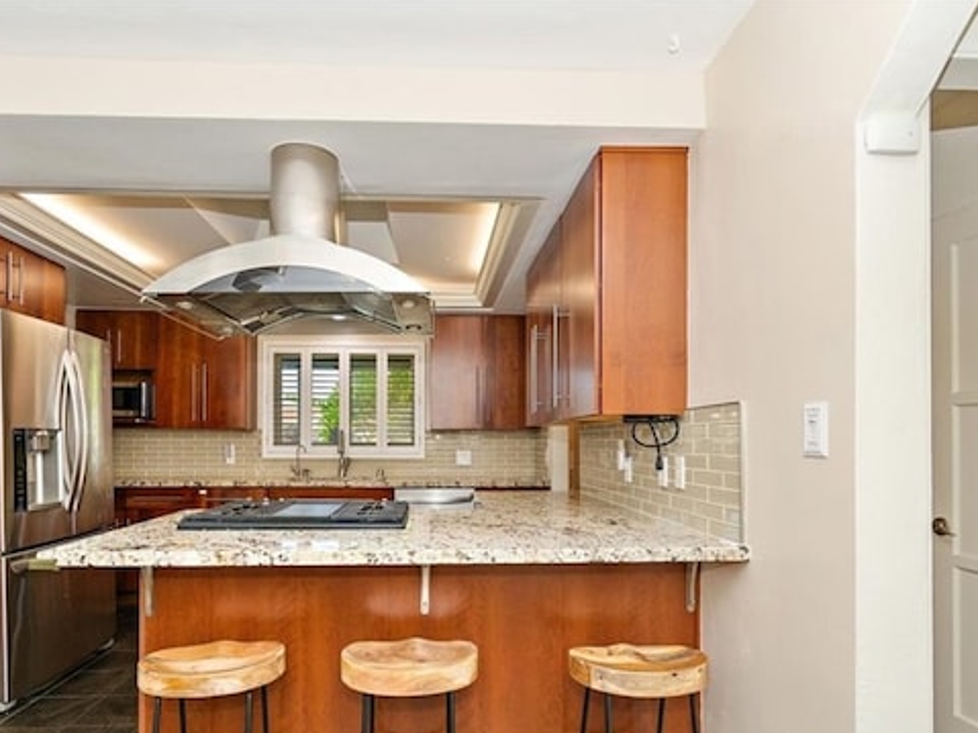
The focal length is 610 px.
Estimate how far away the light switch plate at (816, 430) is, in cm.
143.8
